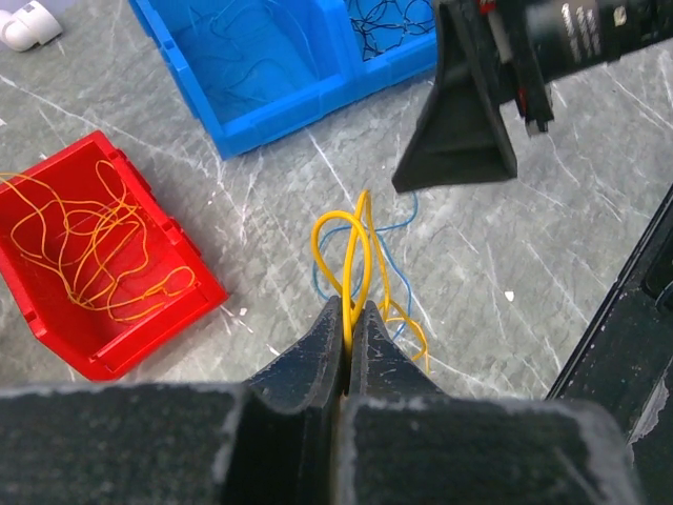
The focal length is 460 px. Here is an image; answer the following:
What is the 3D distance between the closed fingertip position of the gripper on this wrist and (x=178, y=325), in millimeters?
275

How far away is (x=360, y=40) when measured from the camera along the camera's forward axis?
21.32 inches

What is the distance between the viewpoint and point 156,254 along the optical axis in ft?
1.437

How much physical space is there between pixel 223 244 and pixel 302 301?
3.82 inches

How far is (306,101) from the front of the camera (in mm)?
448

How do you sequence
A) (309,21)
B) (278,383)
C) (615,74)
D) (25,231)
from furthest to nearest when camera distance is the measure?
(615,74) > (309,21) > (25,231) > (278,383)

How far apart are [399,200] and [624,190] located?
23.6 cm

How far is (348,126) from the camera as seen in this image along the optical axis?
497mm

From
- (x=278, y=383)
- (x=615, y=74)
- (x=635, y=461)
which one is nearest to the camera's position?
(x=278, y=383)

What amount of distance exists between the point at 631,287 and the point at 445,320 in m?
0.181

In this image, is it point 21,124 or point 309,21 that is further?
point 21,124

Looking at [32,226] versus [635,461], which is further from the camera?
[32,226]

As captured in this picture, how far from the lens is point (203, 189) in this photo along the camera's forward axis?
473 millimetres

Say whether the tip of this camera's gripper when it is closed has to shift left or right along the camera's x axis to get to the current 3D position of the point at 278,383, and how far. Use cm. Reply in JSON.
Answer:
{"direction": "left", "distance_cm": 1.7}

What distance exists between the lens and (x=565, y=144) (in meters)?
0.473

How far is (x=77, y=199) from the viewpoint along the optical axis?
1.424 feet

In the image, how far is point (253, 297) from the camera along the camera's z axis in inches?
16.66

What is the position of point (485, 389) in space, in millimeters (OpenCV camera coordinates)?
(127, 117, 377)

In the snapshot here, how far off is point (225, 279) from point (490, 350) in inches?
9.83

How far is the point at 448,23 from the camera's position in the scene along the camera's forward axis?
0.678ft

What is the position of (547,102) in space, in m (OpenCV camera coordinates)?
(0.114, -0.081, 0.236)

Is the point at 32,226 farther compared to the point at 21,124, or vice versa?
the point at 21,124

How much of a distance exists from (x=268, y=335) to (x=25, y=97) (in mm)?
400

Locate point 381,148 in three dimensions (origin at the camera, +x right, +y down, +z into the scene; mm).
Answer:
(49, -110, 482)

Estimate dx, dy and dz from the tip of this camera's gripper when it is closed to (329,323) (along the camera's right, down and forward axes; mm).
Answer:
(-8, 0, -33)

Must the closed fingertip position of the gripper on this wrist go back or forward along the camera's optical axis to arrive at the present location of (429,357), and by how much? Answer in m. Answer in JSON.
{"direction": "forward", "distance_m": 0.242}
